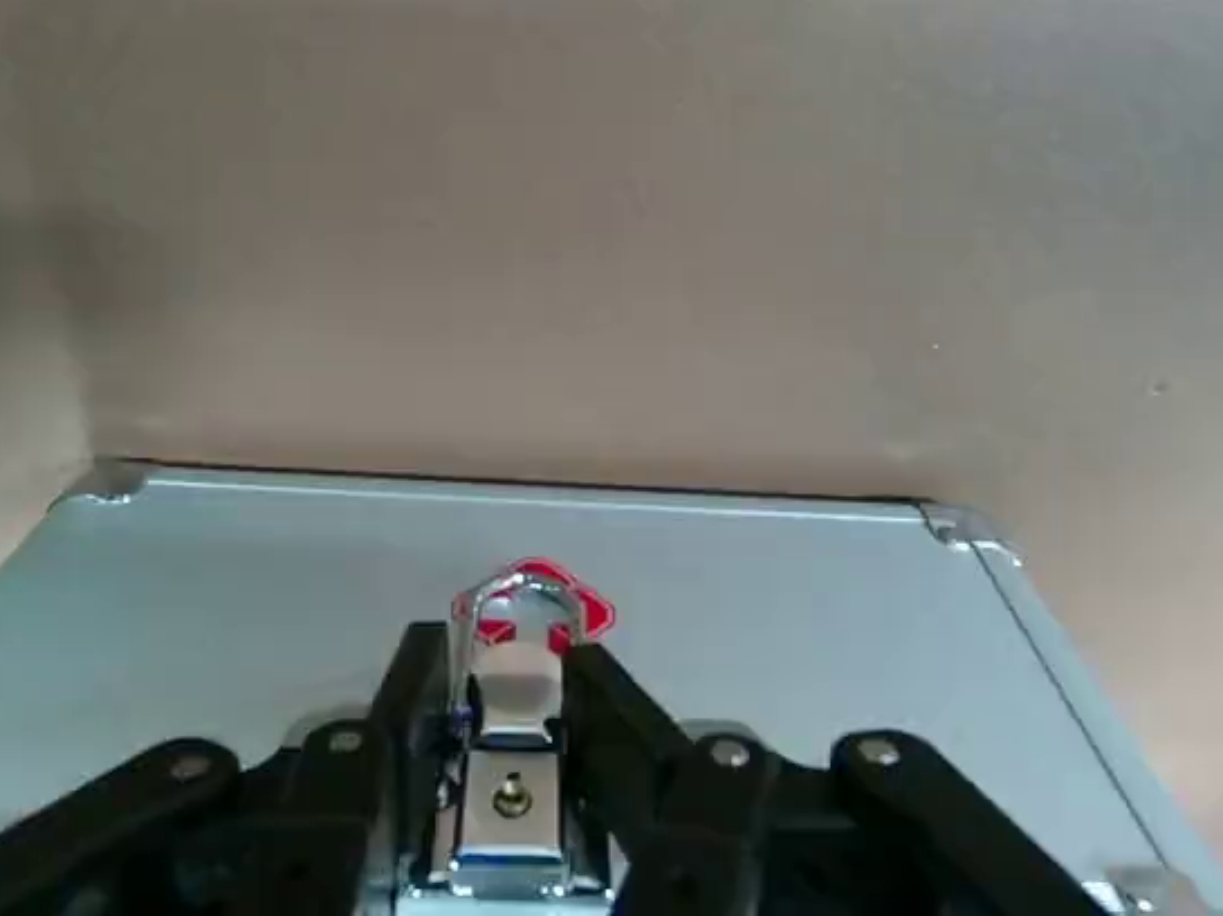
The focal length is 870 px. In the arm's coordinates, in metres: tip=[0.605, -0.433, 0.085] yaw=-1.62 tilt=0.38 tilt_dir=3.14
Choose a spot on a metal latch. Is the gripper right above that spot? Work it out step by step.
Metal latch: pixel (512, 793)
Going straight down, the gripper lands at: (518, 671)
Gap right in the picture ≈ 0.000 m
Gap up in the picture ≈ -0.004 m
Picture right, in the arm's axes = (cos(yaw), sin(yaw)) = (cos(-1.62), sin(-1.62)) = (-0.049, -0.999)
Picture up, in the arm's axes = (-sin(yaw), cos(yaw)) = (0.999, -0.049)
Move = gap right * picture right + gap up * picture up = 0.000 * (-0.049, -0.999) + (-0.004) * (0.999, -0.049) = (-0.004, 0.000) m
New position = tip + move = (0.605, -0.433) + (-0.004, 0.000) = (0.601, -0.433) m
Length of the move = sqrt((-0.004)^2 + 0.000^2) = 0.004 m
Lined up (within 0.02 m)? 0.004 < 0.02, so yes
